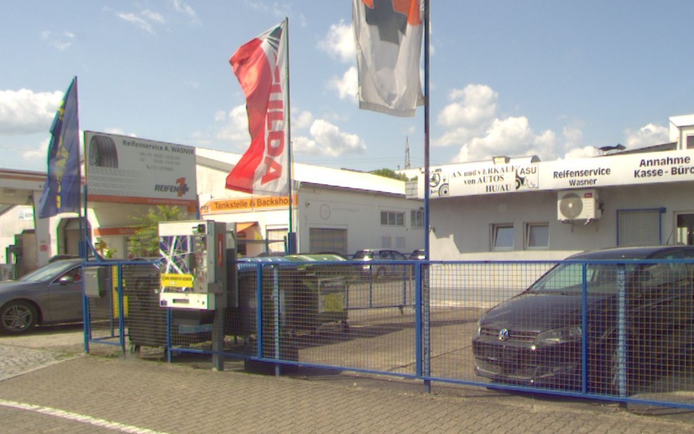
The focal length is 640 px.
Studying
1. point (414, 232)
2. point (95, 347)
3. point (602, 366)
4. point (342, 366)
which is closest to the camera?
point (602, 366)

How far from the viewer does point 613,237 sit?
551 inches

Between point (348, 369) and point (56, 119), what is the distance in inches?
521

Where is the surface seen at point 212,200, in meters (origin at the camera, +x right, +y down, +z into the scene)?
(-6.76, -0.76, 34.72)

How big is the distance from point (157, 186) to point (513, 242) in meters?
9.89

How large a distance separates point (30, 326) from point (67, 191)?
6.23 m

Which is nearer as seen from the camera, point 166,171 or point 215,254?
point 215,254

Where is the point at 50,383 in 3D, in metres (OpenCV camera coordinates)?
(-3.35, 1.86, 7.86)

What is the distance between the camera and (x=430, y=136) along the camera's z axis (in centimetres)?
628

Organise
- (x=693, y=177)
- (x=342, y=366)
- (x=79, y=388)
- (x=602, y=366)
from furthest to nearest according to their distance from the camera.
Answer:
(x=693, y=177) > (x=342, y=366) > (x=79, y=388) > (x=602, y=366)

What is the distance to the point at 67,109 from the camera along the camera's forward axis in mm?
18474

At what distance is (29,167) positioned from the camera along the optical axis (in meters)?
30.0

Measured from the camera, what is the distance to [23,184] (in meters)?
29.8

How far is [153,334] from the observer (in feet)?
30.2

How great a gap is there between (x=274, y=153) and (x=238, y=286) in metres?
5.54

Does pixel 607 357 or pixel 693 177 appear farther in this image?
pixel 693 177

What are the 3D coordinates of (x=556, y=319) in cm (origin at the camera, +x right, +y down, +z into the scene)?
(193, 90, 562)

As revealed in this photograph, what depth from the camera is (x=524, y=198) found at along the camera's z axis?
1549 centimetres

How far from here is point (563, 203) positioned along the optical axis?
46.9 ft

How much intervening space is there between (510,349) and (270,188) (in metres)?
8.14

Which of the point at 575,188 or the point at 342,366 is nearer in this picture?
the point at 342,366

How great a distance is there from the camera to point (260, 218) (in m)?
32.6

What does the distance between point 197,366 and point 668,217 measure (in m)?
10.2
